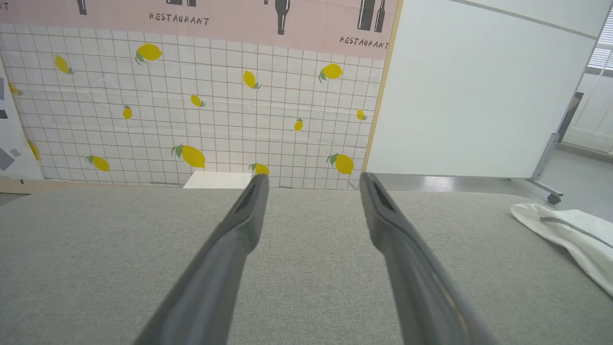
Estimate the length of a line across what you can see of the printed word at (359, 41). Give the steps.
Physical size ≈ 16.9 cm
Edge pixels: (340, 39), (387, 45)
Apparent size = sqrt((387 - 340)^2 + (45 - 39)^2) = 47 px
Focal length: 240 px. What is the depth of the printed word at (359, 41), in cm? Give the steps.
Distance = focal length * physical size / apparent size = 240 * 16.9 / 47 = 86.3 cm
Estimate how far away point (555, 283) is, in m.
0.28
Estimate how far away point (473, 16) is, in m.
0.96
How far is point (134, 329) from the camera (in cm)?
19.5
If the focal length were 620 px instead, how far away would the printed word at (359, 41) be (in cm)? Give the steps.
Distance = focal length * physical size / apparent size = 620 * 16.9 / 47 = 222.9 cm
